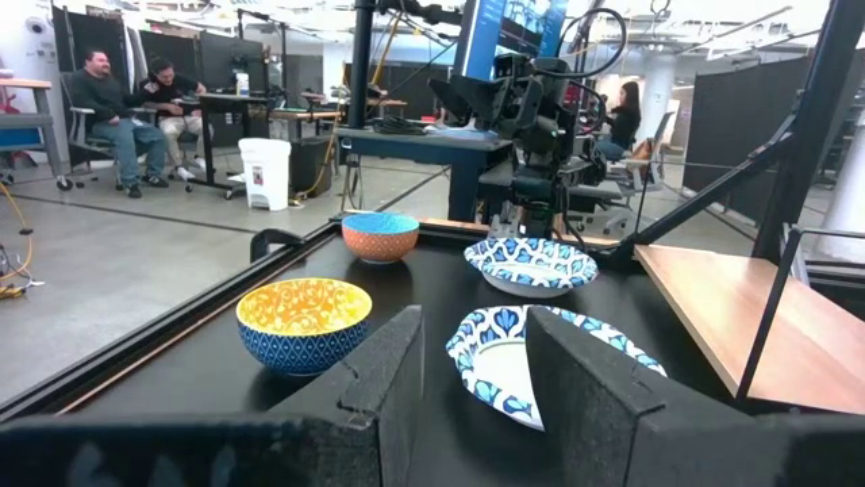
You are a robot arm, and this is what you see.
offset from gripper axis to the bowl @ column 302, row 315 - 15.0 centimetres to the left, then 16.4 centimetres down.
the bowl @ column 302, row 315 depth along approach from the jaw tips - 30.3 centimetres.
